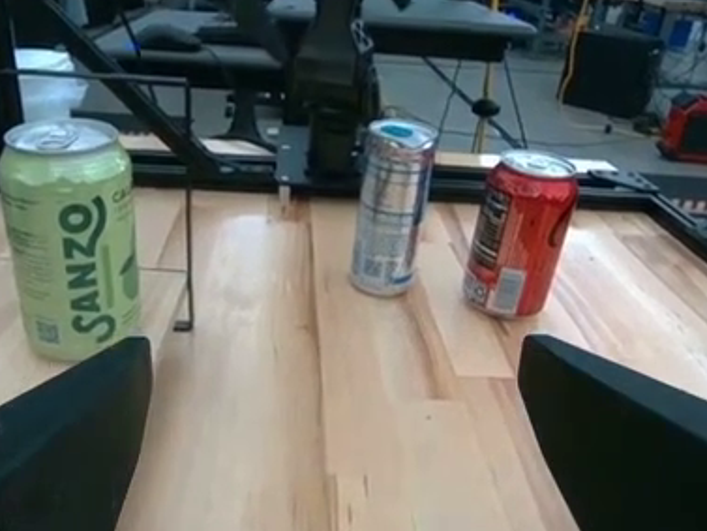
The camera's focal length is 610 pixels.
Only counting the approach direction, the green can at [70, 239] is forward of the fingertip plane by 0.19 m.
Laterally, the green can at [70, 239] lies away from the gripper tips by 0.12 m left.
In the photo, the silver can at [394, 209] is found to the right of the gripper.
